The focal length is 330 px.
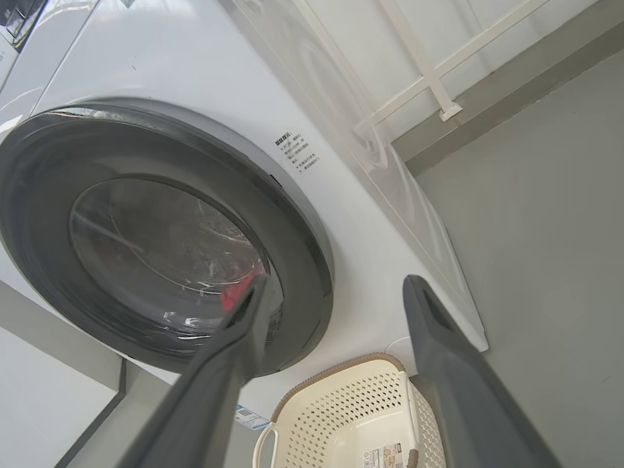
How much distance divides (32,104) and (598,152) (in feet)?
3.392

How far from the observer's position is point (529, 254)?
25.77 inches

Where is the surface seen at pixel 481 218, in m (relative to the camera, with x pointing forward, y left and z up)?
(0.838, -0.439, 0.041)

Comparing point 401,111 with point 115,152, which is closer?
point 115,152

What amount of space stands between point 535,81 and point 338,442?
3.871 feet

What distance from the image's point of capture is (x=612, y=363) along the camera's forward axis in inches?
16.69

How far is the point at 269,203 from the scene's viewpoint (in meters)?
0.367

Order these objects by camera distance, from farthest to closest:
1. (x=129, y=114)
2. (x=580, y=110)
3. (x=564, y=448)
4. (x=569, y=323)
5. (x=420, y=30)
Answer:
(x=420, y=30)
(x=580, y=110)
(x=569, y=323)
(x=564, y=448)
(x=129, y=114)

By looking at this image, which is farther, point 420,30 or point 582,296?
point 420,30

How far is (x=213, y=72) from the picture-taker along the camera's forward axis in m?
0.354

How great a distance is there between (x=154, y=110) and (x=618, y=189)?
819 millimetres

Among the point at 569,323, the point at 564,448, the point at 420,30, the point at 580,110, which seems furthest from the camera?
the point at 420,30

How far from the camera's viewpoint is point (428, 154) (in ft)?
3.932

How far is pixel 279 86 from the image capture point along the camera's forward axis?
0.353m

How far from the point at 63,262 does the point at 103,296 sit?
88 millimetres

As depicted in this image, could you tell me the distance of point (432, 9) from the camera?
1.147 meters

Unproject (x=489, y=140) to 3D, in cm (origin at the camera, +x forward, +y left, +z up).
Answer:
(108.0, -58.6, 31.0)

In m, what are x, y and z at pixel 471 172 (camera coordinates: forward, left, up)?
(1.020, -0.499, 0.194)

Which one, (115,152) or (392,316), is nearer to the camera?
(115,152)

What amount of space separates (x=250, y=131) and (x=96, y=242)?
0.345 metres

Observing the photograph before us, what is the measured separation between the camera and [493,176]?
0.928 meters

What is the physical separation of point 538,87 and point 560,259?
0.706 m

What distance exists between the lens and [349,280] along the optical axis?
48.6cm
